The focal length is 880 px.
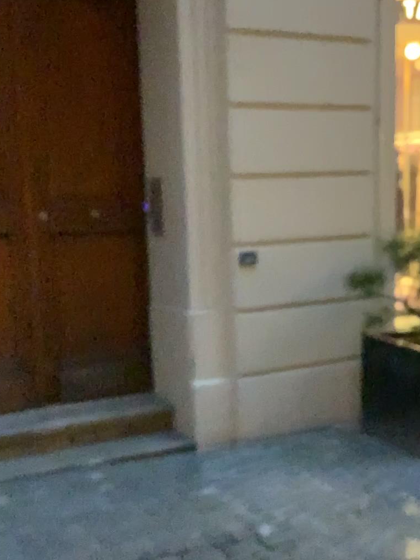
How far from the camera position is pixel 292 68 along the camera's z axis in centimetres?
500

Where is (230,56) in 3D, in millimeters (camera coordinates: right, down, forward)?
(116, -1217, 4865)

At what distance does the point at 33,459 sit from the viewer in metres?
4.66

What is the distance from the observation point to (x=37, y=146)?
4977mm

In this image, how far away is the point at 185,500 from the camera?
4.09 metres

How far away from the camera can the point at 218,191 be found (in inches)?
193

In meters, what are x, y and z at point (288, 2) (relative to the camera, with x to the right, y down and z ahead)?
(0.44, -1.54, 4.97)

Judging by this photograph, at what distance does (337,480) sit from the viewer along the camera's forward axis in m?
4.37

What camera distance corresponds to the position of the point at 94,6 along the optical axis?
509 centimetres

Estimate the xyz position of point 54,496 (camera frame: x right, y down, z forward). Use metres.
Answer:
(-0.74, 1.02, 4.15)

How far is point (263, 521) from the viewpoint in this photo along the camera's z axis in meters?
3.80

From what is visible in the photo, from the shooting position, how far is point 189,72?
188 inches
